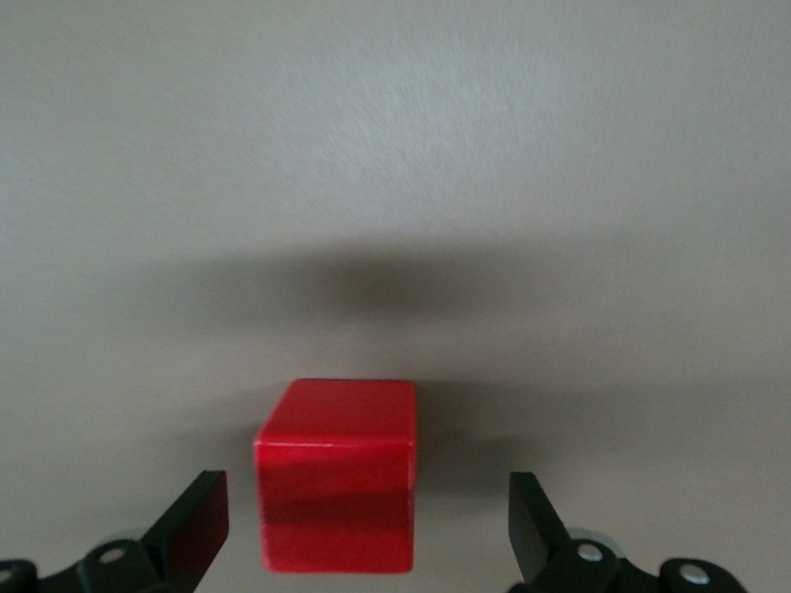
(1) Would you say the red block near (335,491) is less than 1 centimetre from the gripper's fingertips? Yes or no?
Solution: no
